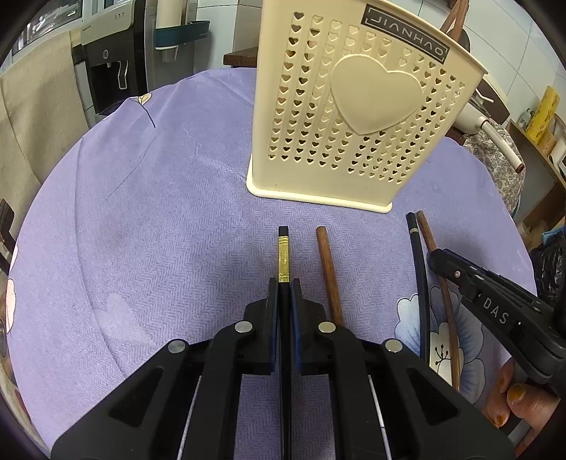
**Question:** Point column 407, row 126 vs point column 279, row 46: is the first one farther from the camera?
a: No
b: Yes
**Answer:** b

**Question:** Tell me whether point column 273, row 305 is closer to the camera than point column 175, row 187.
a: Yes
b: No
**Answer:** a

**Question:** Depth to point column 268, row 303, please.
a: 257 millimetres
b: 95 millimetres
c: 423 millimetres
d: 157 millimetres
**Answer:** b

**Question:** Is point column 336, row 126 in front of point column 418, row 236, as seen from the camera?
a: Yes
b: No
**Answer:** a

